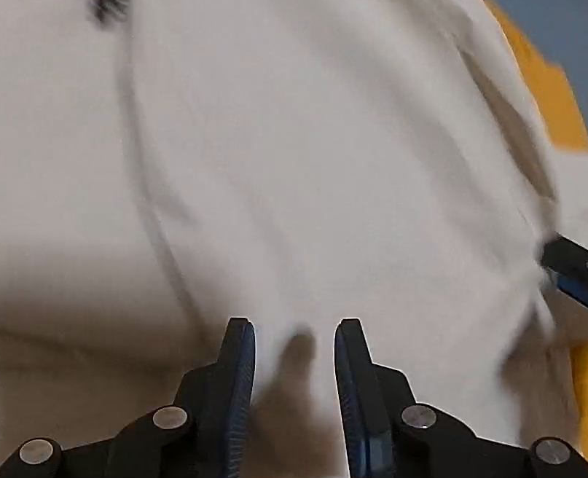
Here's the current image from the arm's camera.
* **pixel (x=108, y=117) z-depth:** 14 centimetres
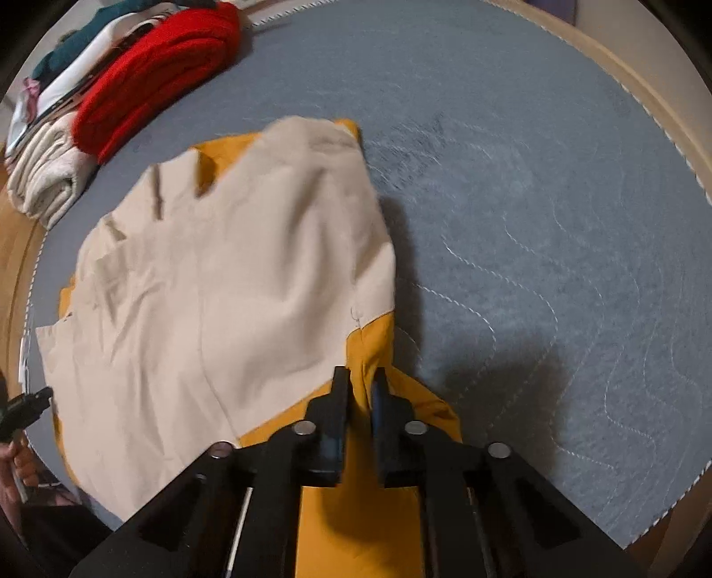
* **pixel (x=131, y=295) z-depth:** 25 centimetres
